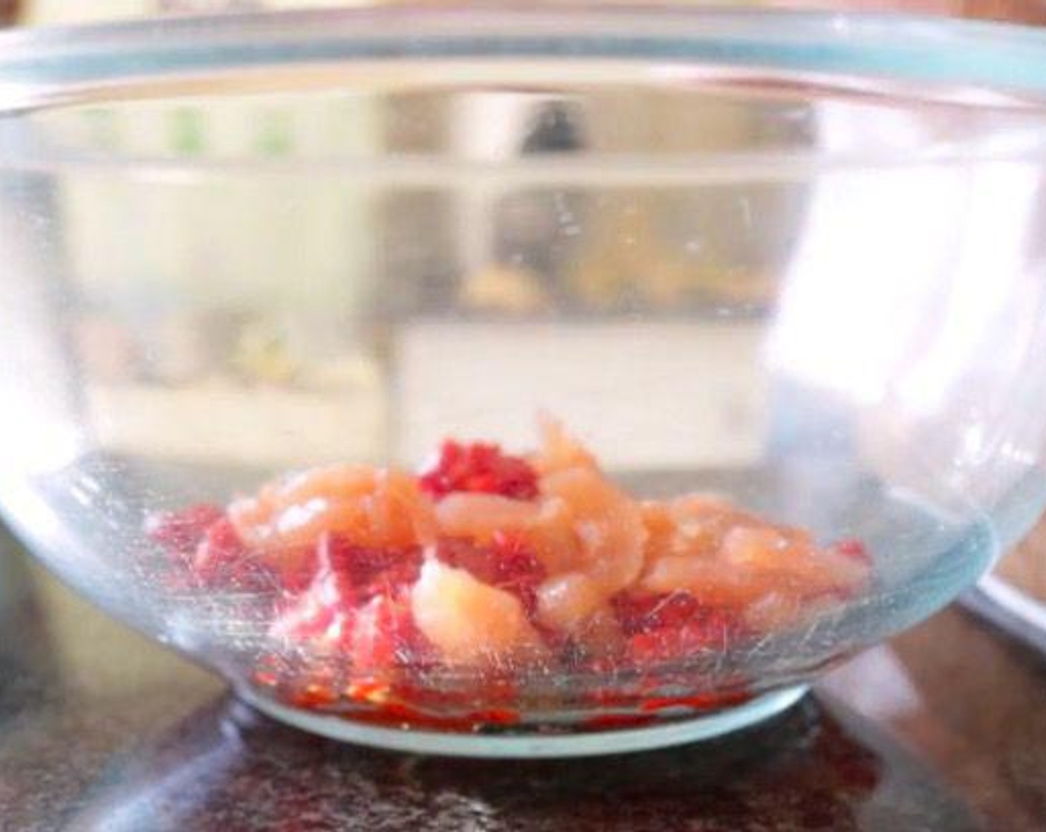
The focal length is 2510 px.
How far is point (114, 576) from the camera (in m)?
0.436
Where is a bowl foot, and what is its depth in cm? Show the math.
Location: (536, 739)
Edges: (247, 701), (804, 693)
Span in the image = √((804 - 247)² + (701 - 693)²) = 557 px
Actual span ≈ 9.6 cm
Distance from the camera = focal length · actual span / span in the image = 2510 · 9.6 / 557 = 43.3 cm
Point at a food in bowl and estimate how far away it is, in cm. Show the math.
Location: (498, 581)
Edges: (174, 576), (859, 586)
Span in the image = √((859 - 174)² + (586 - 576)²) = 685 px
Actual span ≈ 11.5 cm
Distance from the camera = focal length · actual span / span in the image = 2510 · 11.5 / 685 = 42.1 cm
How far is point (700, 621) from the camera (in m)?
0.416
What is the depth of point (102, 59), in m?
0.404
